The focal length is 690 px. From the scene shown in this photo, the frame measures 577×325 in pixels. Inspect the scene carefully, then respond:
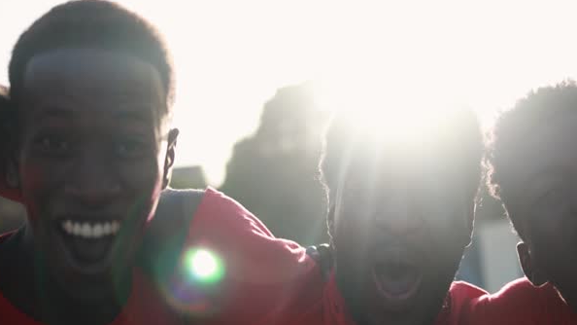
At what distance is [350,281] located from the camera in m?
2.82

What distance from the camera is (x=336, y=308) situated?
111 inches

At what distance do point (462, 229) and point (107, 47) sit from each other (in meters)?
1.59

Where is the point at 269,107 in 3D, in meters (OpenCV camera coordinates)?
(-0.68, -1.99, 25.16)

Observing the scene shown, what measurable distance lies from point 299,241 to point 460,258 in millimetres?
20957

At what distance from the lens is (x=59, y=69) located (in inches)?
97.2

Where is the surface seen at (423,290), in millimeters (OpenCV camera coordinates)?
(539, 512, 2772)

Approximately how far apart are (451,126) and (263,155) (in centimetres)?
2225

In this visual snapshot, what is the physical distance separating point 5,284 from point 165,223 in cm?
64

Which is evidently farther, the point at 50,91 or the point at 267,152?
the point at 267,152

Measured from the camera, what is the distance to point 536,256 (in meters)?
2.90

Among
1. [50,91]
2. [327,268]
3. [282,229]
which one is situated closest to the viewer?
[50,91]

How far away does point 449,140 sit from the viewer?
2.96 meters

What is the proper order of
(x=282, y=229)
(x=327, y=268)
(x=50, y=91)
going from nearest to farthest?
(x=50, y=91) → (x=327, y=268) → (x=282, y=229)

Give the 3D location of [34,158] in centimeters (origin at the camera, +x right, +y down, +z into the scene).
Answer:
(-90, -2, 246)

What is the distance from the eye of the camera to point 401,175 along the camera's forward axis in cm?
281

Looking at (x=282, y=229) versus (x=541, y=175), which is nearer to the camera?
(x=541, y=175)

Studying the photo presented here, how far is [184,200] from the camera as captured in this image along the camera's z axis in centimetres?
295

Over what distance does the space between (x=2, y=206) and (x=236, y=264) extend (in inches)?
1570

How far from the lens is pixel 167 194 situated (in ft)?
9.87

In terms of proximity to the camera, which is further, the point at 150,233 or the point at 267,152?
the point at 267,152

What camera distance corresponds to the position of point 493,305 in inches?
114

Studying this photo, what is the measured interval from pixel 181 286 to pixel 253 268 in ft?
0.96
